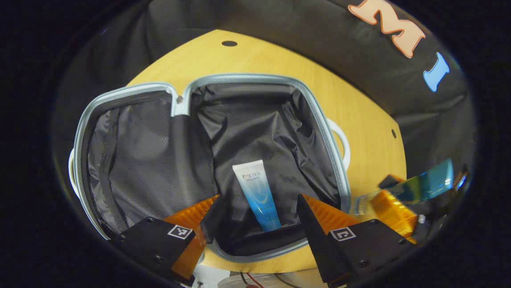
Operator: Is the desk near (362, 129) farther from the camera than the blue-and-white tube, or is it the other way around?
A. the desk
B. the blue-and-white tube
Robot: A.
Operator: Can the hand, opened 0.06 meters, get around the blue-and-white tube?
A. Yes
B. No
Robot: A.
